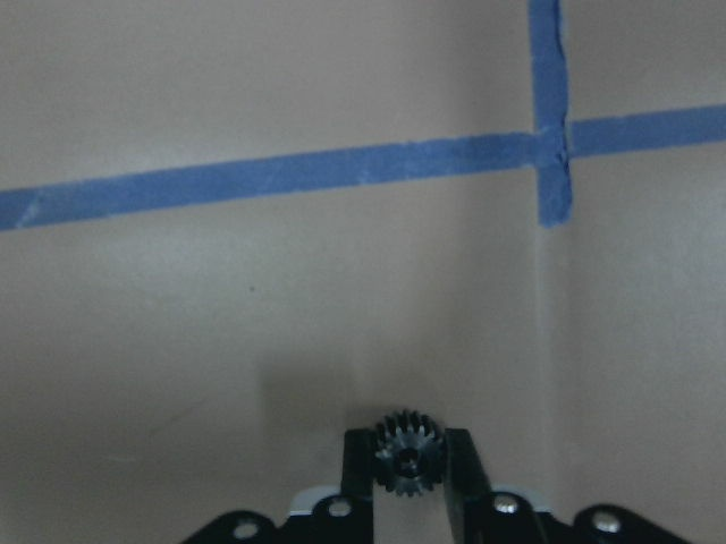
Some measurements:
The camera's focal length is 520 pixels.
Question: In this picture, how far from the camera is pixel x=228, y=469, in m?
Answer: 0.155 m

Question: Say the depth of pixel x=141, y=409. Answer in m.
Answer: 0.150 m

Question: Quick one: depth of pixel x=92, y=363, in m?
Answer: 0.147 m

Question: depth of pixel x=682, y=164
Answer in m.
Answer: 0.150 m

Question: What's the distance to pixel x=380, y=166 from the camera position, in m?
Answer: 0.143 m

